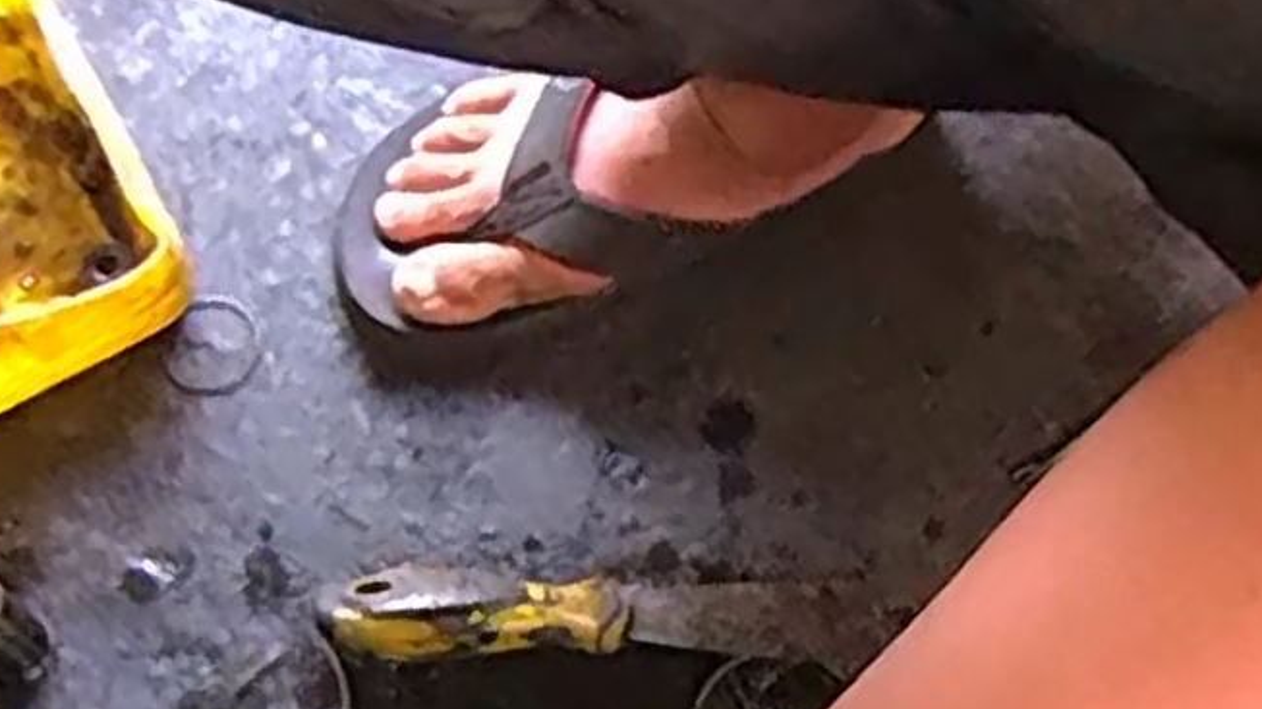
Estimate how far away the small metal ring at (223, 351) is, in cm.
57.5
